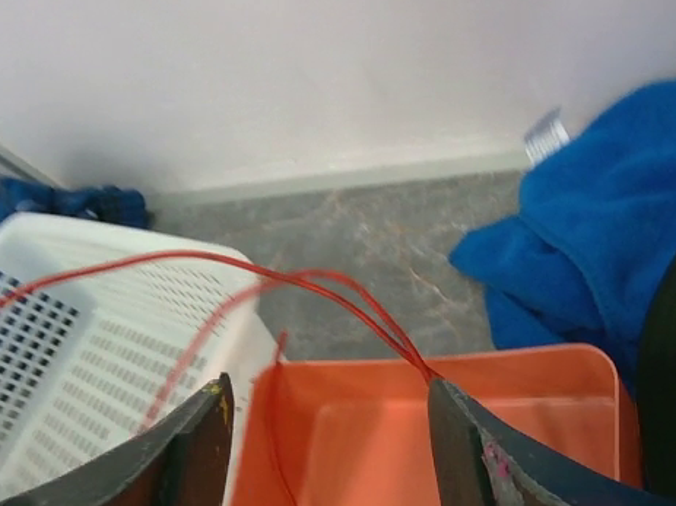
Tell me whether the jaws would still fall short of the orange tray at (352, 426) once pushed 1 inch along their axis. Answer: yes
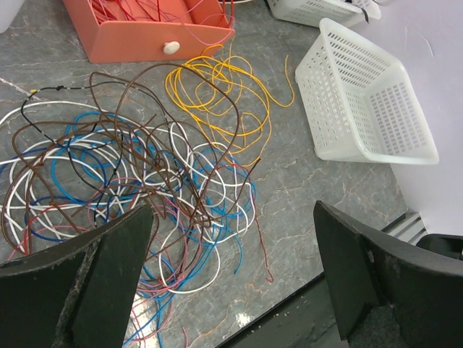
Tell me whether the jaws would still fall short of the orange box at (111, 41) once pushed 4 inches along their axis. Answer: yes
